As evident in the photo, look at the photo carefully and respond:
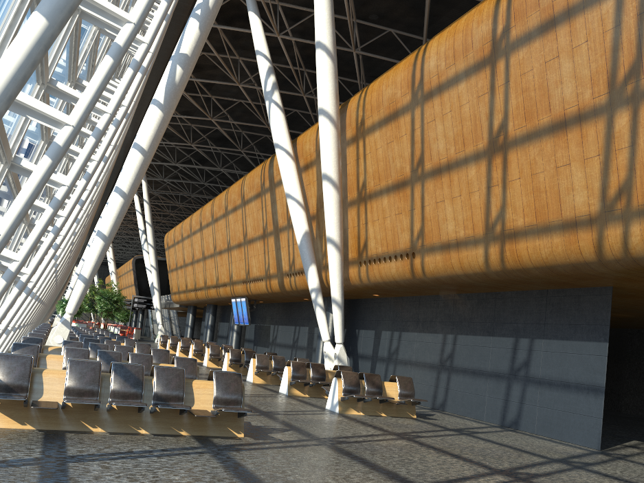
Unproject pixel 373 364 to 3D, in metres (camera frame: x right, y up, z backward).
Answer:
(1.63, -3.89, -18.89)

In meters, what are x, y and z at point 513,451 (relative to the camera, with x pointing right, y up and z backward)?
(3.09, -3.39, -9.52)

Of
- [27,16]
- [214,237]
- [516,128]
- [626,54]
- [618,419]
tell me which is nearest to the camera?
[27,16]

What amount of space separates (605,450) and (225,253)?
21.1 metres

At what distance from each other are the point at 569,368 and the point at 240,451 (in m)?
7.47

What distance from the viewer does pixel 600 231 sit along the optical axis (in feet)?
30.9

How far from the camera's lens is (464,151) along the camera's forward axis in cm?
1228

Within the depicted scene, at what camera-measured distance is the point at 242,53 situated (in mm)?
35765

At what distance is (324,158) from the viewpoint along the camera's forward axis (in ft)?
54.7

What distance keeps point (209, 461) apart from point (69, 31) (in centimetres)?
576

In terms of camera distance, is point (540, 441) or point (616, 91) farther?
point (540, 441)

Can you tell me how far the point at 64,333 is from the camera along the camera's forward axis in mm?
14606

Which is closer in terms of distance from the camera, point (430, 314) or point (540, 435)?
point (540, 435)

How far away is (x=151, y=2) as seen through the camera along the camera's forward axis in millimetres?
5821

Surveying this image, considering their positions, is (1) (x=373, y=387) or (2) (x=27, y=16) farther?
(1) (x=373, y=387)

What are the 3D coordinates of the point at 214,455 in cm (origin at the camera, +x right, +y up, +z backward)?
(-123, -245, -676)

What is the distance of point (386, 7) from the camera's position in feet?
100

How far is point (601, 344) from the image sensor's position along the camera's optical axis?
11.2 meters

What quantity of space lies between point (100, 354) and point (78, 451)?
449 centimetres

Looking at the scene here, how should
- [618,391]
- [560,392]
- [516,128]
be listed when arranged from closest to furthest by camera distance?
[516,128], [560,392], [618,391]

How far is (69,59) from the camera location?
9.57 m

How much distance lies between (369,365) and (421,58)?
31.8 ft

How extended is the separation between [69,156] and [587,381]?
13.0m
